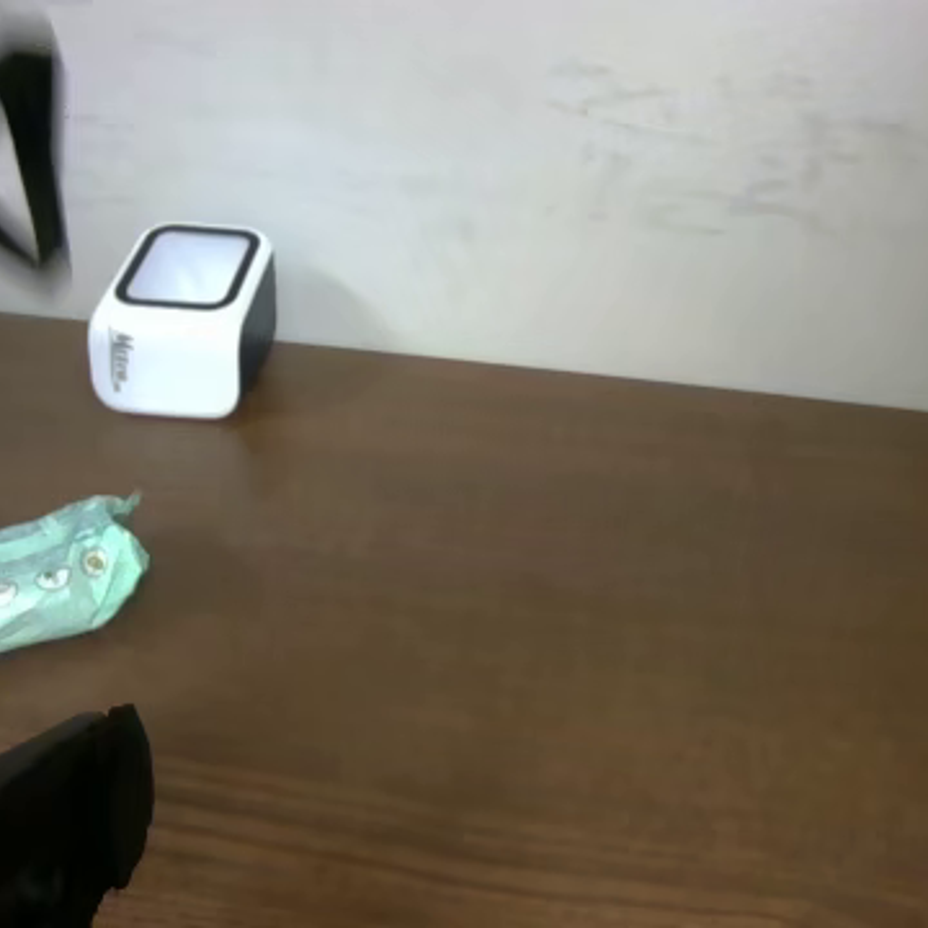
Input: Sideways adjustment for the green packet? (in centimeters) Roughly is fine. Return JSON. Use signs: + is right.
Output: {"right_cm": -20}
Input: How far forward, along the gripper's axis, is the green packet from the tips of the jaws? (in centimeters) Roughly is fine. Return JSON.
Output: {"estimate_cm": 20}
